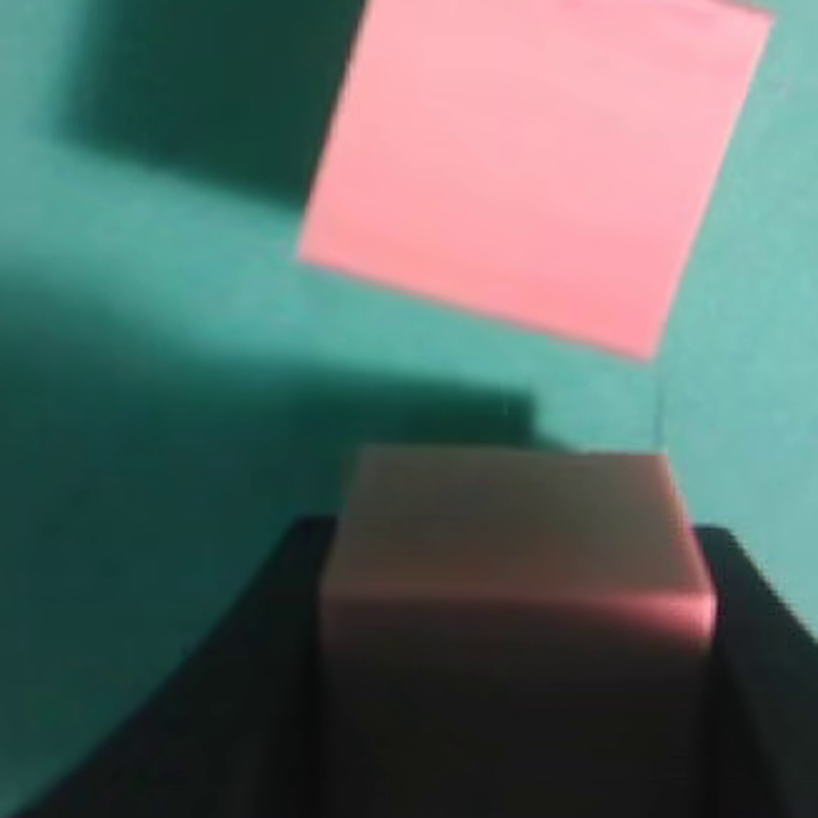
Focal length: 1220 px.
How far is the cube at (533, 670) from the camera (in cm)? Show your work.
True span: about 3.0 cm
Edge pixels: (321, 670), (706, 670)
Span in pixels = 706 - 321 = 385 px
Distance from the camera = focal length * true span / span in pixels = 1220 * 3.0 / 385 = 9.5 cm
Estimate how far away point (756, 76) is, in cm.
12.7
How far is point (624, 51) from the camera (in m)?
0.10
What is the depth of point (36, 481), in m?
0.13
